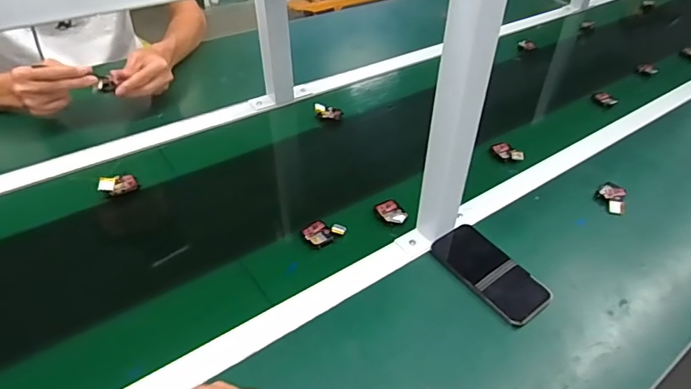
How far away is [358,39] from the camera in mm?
1234

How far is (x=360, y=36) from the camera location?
1226mm

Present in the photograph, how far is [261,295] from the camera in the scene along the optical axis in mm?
584

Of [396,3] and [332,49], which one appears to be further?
[332,49]

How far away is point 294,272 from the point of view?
61.4 cm

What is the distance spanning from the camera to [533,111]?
56.60 inches

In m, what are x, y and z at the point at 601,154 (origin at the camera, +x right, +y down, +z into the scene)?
(0.425, -0.067, 0.749)

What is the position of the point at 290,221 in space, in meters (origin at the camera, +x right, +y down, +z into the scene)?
(-0.122, 0.063, 1.085)

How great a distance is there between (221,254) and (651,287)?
39.27 inches

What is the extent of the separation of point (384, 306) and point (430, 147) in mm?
200

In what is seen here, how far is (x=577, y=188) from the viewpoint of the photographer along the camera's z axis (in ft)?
2.285

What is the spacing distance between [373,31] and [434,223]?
2.406 ft

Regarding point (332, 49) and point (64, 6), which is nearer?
point (64, 6)

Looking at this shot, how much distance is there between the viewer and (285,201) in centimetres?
105.9

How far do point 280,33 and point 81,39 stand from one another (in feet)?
1.545

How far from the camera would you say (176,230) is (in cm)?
122.7

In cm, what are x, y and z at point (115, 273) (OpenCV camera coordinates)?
(-55.1, 19.3, 119.3)

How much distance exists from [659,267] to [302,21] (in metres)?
1.101

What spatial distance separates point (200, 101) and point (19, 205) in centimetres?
42.0

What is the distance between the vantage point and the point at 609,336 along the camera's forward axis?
0.522 metres

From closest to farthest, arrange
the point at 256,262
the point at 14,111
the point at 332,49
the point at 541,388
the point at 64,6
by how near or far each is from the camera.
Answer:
1. the point at 64,6
2. the point at 541,388
3. the point at 256,262
4. the point at 14,111
5. the point at 332,49

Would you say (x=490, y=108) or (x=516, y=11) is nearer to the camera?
(x=516, y=11)

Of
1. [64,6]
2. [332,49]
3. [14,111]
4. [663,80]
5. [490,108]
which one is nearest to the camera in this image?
[64,6]
